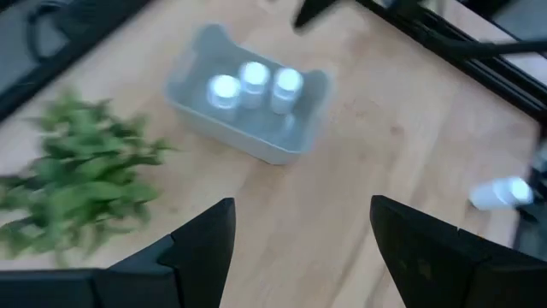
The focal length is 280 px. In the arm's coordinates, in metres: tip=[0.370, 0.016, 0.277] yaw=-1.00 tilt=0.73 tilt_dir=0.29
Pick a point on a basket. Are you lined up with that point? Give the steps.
Basket: at (192, 73)
Going straight down, the gripper lands at: (233, 242)
Error right in the picture ≈ -0.074 m
Error up in the picture ≈ 0.228 m
Picture right, in the arm's axes = (cos(yaw), sin(yaw)) = (cos(-1.00), sin(-1.00)) = (0.540, -0.841)
Picture up, in the arm's axes = (-sin(yaw), cos(yaw)) = (0.841, 0.540)
Move = error right × picture right + error up × picture up = -0.074 × (0.540, -0.841) + 0.228 × (0.841, 0.540) = (0.152, 0.185) m
Target = tip + move = (0.370, 0.016) + (0.152, 0.185) = (0.522, 0.201) m
Length of the move = √(0.152² + 0.185²) = 0.239 m
Lined up (within 0.02 m)? 0.239 ≥ 0.02, so no
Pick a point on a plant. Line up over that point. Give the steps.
Plant: at (81, 174)
Going straight down, the gripper lands at: (233, 242)
Error right in the picture ≈ -0.135 m
Error up in the picture ≈ 0.040 m
Picture right, in the arm's axes = (cos(yaw), sin(yaw)) = (cos(-1.00), sin(-1.00)) = (0.540, -0.841)
Picture up, in the arm's axes = (-sin(yaw), cos(yaw)) = (0.841, 0.540)
Move = error right × picture right + error up × picture up = -0.135 × (0.540, -0.841) + 0.040 × (0.841, 0.540) = (-0.039, 0.135) m
Target = tip + move = (0.370, 0.016) + (-0.039, 0.135) = (0.331, 0.151) m
Length of the move = √((-0.039)² + 0.135²) = 0.141 m
Lined up already (within 0.02 m)? 0.141 ≥ 0.02, so no
